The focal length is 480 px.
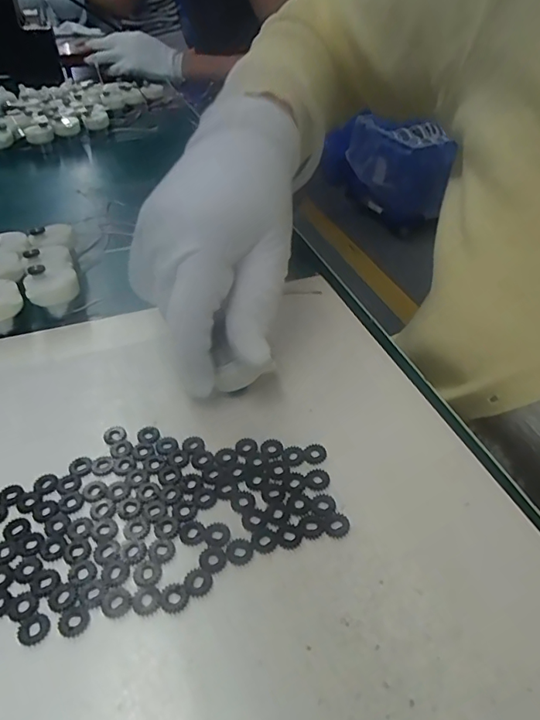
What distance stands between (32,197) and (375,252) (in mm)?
1675

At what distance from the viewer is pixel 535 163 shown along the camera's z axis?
212mm

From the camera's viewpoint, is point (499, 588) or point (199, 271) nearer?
point (499, 588)

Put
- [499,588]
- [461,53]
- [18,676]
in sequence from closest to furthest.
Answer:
[18,676]
[499,588]
[461,53]

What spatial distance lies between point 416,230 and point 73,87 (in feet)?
5.183

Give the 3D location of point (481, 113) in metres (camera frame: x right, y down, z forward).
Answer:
(0.104, -0.122, 0.246)

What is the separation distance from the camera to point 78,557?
190 millimetres

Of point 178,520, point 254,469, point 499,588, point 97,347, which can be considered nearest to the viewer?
point 499,588

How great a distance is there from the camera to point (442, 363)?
0.273 meters

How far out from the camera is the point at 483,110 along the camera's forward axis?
0.244 m

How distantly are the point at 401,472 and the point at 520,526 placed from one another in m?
0.051

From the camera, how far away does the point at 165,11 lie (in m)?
2.027

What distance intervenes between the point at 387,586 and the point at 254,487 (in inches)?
2.67

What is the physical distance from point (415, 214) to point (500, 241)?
191.9 centimetres

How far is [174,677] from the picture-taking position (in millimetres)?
159

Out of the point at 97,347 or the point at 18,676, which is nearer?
the point at 18,676

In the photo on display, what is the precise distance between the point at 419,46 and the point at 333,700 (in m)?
0.322

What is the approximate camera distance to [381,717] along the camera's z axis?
0.150 meters

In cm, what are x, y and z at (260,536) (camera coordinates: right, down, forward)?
(-0.4, 7.2, 19.7)

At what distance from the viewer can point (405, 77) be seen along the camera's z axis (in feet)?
0.994

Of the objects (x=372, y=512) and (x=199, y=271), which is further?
(x=199, y=271)

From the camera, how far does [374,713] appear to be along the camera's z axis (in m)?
0.151

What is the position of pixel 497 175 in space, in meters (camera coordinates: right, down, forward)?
(0.106, -0.086, 0.232)
